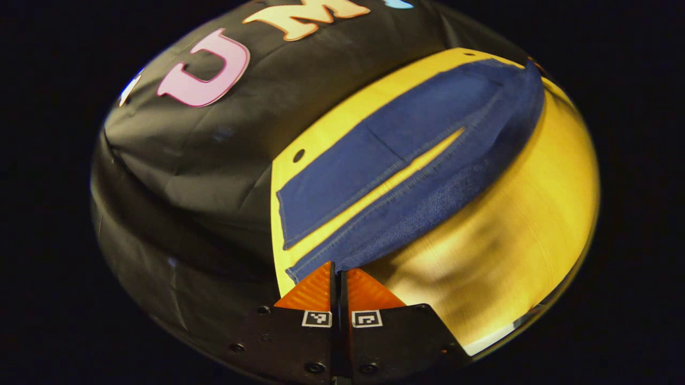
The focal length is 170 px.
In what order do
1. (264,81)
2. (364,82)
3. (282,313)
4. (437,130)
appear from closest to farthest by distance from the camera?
(282,313) → (437,130) → (264,81) → (364,82)

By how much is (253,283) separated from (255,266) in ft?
0.30

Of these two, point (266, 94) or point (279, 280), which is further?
point (266, 94)

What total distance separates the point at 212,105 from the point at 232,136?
0.15 meters

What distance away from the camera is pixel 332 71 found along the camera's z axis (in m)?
0.41

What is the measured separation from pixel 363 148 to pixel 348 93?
355mm

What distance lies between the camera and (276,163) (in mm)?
596

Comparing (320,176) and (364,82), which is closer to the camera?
(320,176)

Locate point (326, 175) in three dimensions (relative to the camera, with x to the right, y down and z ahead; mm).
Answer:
(-32, -49, 352)

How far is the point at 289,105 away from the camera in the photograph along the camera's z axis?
0.47m

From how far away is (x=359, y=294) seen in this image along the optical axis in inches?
3.43

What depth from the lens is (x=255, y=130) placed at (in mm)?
491

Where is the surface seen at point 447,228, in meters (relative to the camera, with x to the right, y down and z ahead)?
(0.119, 0.042, 0.166)

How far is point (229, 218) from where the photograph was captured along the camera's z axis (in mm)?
649

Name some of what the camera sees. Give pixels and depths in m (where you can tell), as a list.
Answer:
- bench (514, 235)
- jeans (364, 168): 0.296 m

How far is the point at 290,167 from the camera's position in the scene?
514 mm

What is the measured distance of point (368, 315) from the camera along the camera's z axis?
0.201 feet

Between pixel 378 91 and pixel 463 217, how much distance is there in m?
0.49
